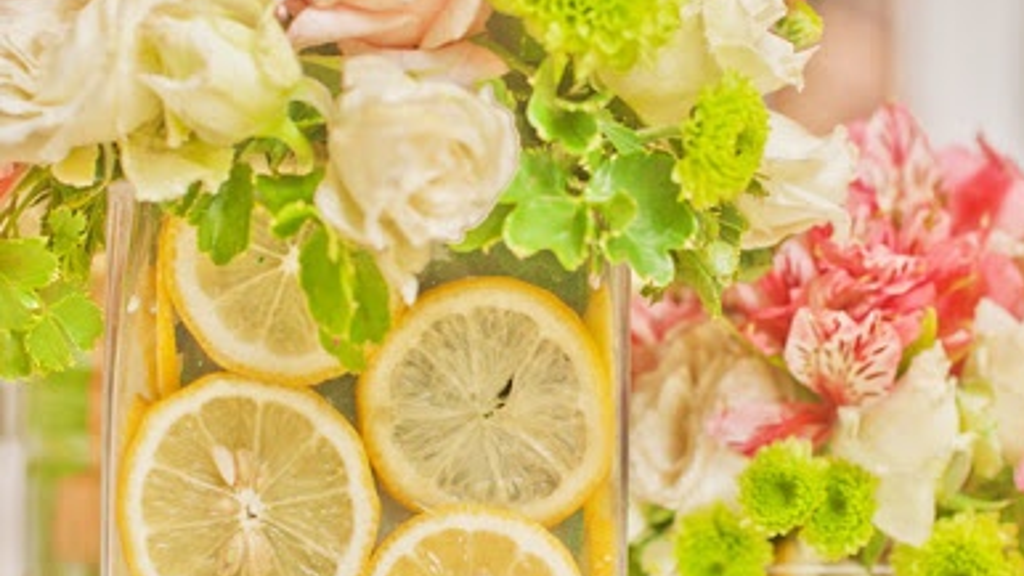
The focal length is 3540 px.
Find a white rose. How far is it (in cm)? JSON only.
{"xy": [412, 163], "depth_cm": 74.9}
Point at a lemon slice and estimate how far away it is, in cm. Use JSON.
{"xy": [245, 510], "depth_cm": 81.2}
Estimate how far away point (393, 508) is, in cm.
81.2
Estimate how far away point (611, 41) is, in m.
0.771
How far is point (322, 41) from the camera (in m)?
0.777
